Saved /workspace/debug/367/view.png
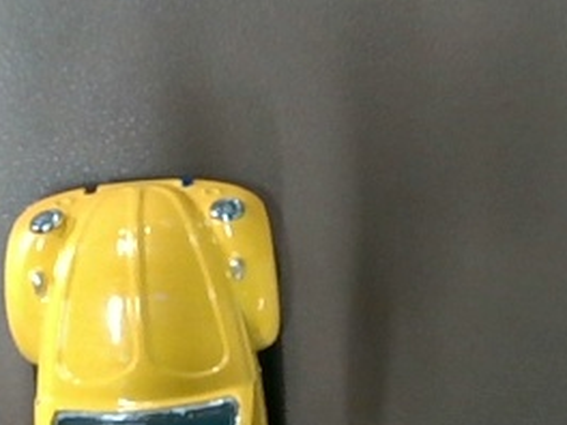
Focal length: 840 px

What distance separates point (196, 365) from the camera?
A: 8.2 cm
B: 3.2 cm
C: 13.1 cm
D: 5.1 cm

C

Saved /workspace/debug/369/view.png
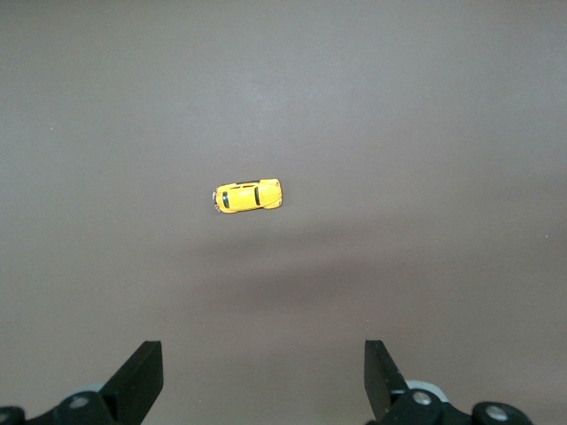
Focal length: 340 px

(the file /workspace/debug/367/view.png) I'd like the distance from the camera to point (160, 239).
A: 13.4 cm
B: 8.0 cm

A

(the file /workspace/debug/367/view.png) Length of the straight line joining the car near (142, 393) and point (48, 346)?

1.8 cm

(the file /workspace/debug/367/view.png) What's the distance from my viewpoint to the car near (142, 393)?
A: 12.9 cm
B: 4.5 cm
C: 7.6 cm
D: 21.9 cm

A

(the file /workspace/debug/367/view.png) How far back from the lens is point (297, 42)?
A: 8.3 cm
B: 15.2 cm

B

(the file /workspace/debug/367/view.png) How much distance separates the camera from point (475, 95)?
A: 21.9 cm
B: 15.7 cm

B

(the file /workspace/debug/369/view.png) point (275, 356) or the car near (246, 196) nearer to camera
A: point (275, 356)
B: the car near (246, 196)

B

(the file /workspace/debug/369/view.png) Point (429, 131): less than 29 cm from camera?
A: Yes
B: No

B

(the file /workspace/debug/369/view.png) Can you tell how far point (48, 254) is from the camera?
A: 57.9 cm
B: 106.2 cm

A

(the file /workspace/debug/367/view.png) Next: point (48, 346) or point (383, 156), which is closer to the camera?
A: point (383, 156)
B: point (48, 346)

B

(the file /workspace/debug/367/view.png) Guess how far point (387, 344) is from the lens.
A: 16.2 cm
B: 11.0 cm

A

